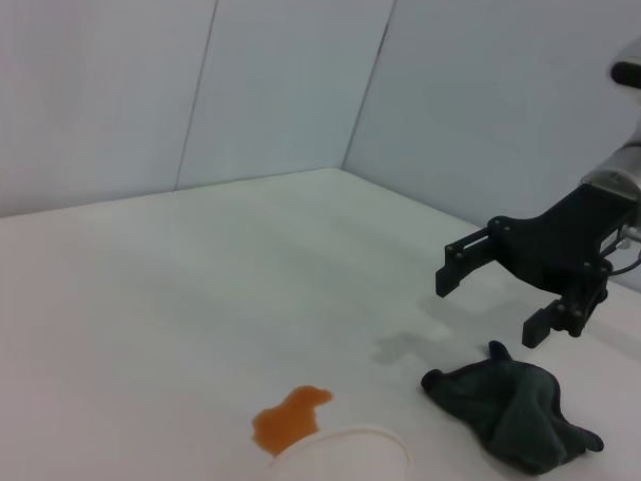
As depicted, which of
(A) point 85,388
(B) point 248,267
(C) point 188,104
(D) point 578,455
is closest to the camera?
(A) point 85,388

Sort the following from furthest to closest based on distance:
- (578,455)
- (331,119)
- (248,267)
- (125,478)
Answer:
(331,119)
(248,267)
(578,455)
(125,478)

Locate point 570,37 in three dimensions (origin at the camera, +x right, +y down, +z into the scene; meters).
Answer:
(0.324, -0.263, 0.849)

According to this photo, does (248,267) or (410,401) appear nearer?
(410,401)

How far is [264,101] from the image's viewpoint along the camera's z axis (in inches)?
29.74

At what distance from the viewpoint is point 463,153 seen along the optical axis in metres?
0.94

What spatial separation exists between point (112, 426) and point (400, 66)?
758 millimetres

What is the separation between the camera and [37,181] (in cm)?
53.5

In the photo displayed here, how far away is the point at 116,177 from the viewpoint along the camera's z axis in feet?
2.00

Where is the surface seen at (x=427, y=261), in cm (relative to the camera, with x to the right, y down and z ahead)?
(12.1, 2.3, 72.7)

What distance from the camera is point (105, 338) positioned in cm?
39.7

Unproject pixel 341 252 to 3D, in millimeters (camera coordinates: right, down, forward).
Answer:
(21, 13, 666)

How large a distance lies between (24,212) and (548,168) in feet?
2.19

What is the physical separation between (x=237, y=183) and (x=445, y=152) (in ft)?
1.11

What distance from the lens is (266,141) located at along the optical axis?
80.0 cm

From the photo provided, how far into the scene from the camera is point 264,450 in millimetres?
344

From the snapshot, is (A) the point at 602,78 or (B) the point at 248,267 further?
(A) the point at 602,78

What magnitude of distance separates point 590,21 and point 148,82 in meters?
0.57

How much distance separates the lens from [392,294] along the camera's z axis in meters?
0.60

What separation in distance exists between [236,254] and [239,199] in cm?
15.9

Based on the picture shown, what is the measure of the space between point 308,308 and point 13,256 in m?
0.22

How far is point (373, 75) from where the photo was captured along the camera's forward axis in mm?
979

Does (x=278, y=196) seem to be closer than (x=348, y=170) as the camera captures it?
Yes
